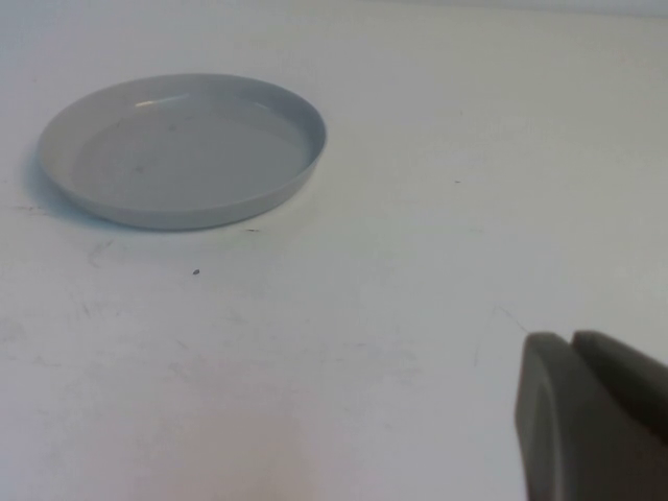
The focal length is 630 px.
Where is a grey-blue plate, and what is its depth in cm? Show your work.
Location: (184, 145)
Edges: (36, 152), (320, 152)
Apparent size = 320 − 36 = 284 px
Actual size ≈ 16.3 cm
Depth = focal length × actual size ÷ apparent size = 630 × 16.3 ÷ 284 = 36.2 cm
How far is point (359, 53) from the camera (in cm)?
51.9
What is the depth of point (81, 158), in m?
0.379
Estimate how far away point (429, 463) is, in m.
0.238
